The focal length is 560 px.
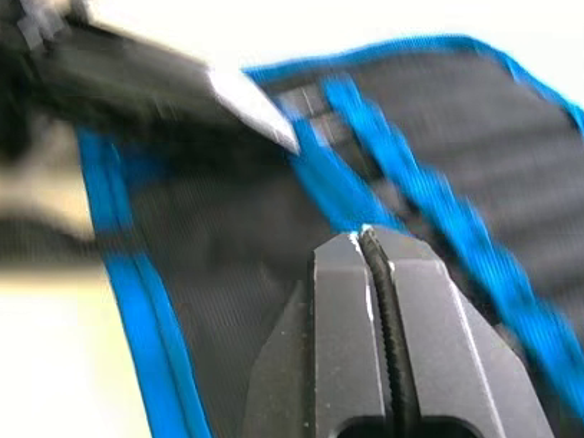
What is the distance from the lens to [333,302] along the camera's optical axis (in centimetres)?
7.0

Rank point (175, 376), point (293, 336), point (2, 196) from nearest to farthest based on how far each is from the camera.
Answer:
point (293, 336) < point (175, 376) < point (2, 196)

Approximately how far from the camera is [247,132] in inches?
6.45

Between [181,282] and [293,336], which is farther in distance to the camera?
[181,282]

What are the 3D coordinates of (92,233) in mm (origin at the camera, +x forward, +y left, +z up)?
(164, 57, -4)

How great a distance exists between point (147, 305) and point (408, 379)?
3.87 inches

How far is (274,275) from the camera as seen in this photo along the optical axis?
5.96 inches

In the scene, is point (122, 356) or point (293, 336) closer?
point (293, 336)

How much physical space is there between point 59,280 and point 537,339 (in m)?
0.126

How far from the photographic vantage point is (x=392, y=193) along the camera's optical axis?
0.168 meters

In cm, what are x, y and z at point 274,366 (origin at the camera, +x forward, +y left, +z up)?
(6.5, 0.2, -1.7)

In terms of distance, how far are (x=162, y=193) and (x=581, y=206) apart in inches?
5.04

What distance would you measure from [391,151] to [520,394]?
0.126m

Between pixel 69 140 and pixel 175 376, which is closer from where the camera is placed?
pixel 175 376

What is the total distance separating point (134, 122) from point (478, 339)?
0.407ft

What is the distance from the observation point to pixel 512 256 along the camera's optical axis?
0.497 ft

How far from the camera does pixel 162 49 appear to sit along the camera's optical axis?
6.31 inches

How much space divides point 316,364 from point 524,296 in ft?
0.318

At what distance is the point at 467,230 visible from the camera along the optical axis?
0.517ft

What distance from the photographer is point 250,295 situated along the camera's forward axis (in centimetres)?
14.7

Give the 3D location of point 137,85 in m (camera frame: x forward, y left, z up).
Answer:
(0.154, 0.042, 0.037)

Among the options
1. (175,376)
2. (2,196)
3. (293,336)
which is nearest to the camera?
(293,336)

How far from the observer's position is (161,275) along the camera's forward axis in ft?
0.504
